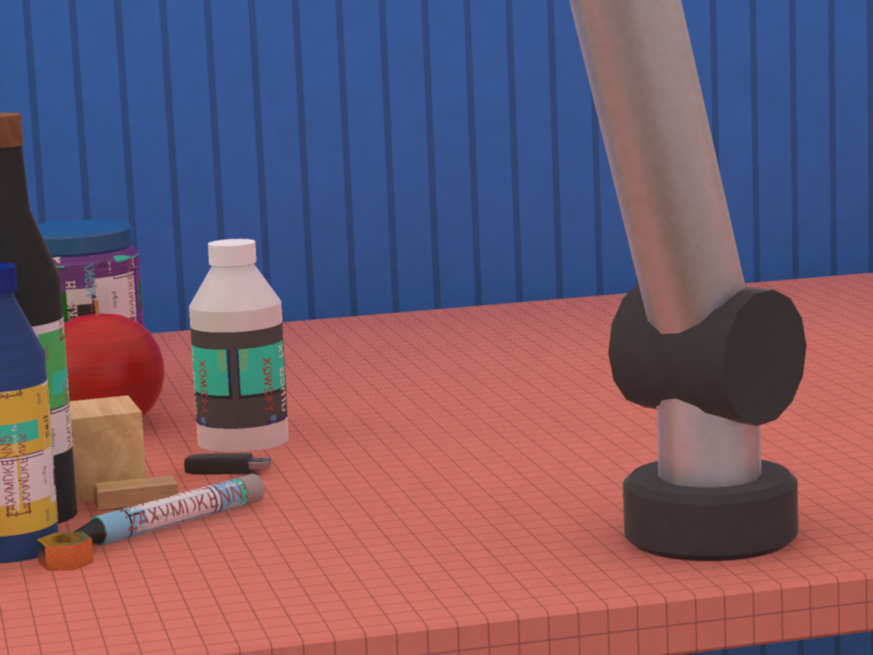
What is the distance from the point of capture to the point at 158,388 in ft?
4.96

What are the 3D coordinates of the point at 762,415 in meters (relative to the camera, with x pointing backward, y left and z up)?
(-1.164, -0.167, -0.045)

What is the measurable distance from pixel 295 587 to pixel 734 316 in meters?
0.26

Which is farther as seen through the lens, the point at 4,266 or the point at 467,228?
the point at 467,228

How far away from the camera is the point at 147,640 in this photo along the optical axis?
42.42 inches

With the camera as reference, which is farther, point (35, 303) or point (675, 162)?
point (35, 303)

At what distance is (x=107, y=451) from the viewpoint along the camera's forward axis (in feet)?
4.38

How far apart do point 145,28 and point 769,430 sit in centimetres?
71.4

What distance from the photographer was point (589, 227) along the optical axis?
6.613 feet

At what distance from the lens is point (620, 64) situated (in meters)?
1.10

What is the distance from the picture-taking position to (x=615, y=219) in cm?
202.0

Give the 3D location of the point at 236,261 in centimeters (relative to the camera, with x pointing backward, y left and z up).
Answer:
(-143.5, 12.6, 4.2)

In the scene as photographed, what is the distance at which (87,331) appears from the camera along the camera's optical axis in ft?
4.88

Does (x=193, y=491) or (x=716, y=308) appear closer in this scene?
(x=716, y=308)

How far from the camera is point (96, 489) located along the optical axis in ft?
4.32

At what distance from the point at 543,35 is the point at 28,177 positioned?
1.506 ft

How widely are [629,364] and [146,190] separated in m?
0.82
